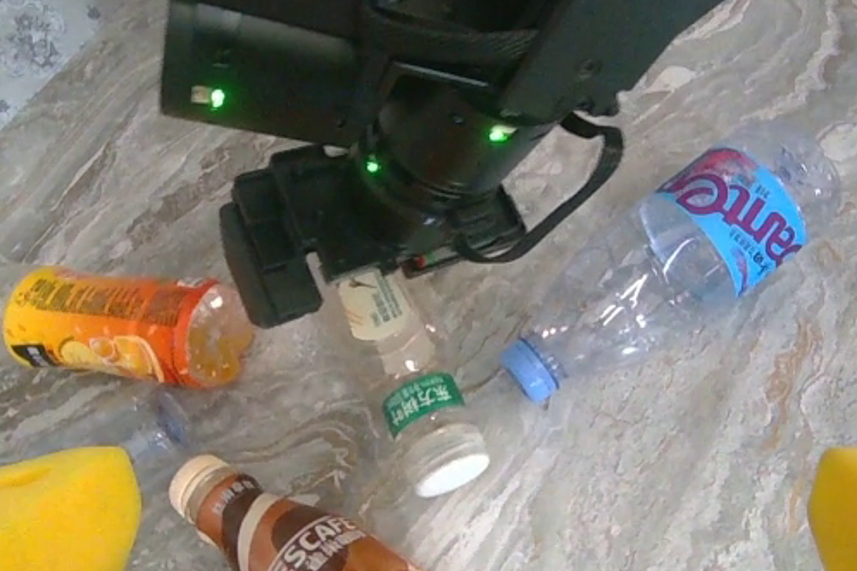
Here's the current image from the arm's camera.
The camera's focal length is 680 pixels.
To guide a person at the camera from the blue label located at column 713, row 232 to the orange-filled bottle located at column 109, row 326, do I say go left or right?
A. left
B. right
A
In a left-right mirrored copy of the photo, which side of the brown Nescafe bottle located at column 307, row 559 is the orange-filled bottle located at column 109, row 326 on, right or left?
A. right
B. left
A
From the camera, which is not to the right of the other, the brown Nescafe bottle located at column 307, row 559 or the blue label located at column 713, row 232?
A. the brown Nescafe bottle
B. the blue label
A
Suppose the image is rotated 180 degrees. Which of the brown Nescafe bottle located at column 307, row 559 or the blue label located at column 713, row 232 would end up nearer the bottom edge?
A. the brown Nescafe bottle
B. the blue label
B
